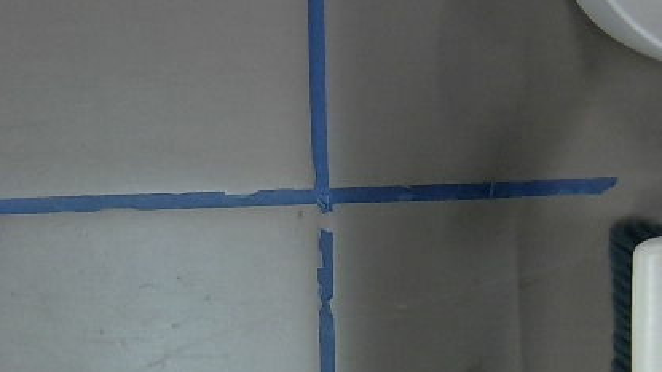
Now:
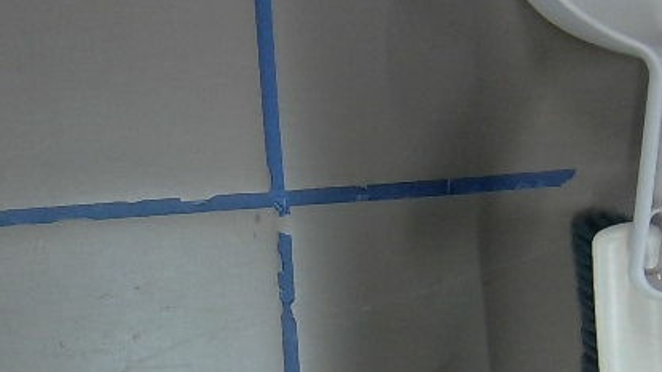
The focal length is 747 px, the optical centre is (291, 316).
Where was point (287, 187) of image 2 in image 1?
[331, 185]
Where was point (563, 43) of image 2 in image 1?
[614, 52]
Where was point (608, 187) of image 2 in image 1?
[649, 196]
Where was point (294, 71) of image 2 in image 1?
[344, 69]
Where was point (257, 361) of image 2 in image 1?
[293, 354]
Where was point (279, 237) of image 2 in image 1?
[321, 233]
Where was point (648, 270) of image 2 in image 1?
out of view
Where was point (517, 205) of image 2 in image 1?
[558, 210]
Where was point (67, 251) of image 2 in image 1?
[111, 240]
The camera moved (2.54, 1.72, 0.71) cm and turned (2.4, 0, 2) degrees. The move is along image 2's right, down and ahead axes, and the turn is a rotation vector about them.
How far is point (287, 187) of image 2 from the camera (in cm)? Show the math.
In image 1: (331, 185)
Lens distortion: small
Corrected for the turn = (331, 185) rotated by (-2.4, 0, -2) degrees = (327, 216)
Shift in x = 327 - 287 = 40 px
Pixels from centre = 327 - 291 = 36 px
Depth = (focal length × move right - pixels from centre × move ahead) / shift = (747 × 2.54 - 36 × 0.71) / 40 = (1897.38 - 25.56) / 40 = 1871.82 / 40 = 46.8 cm
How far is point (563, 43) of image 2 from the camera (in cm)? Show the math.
In image 1: (614, 52)
Lens distortion: small
Corrected for the turn = (614, 52) rotated by (-2.4, 0, -2) degrees = (601, 76)
Shift in x = 601 - 563 = 38 px
Pixels from centre = 601 - 291 = 310 px
Depth = (focal length × move right - pixels from centre × move ahead) / shift = (747 × 2.54 - 310 × 0.71) / 38 = (1897.38 - 220.1) / 38 = 1677.28 / 38 = 44.1 cm
